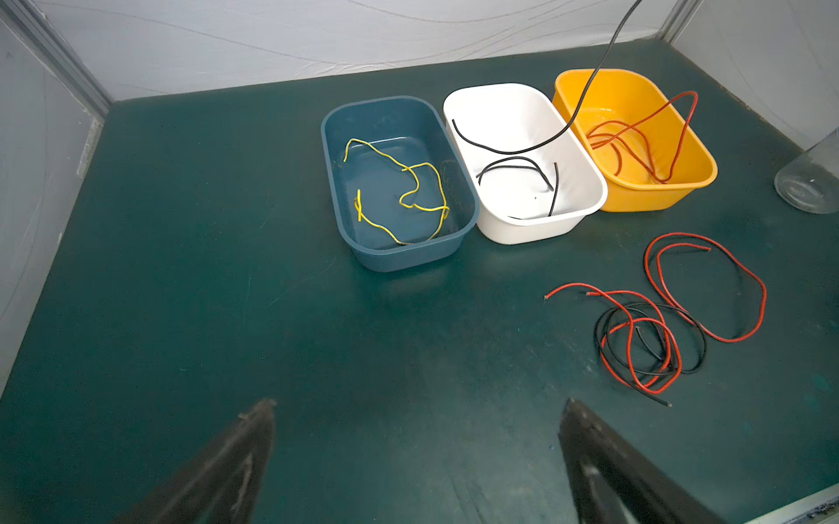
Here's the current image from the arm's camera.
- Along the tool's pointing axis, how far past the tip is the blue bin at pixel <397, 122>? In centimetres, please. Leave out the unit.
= 43.4
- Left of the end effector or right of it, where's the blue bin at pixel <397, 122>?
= left
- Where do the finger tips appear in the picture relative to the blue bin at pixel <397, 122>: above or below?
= below
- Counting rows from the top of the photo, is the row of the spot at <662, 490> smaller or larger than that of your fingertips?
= larger
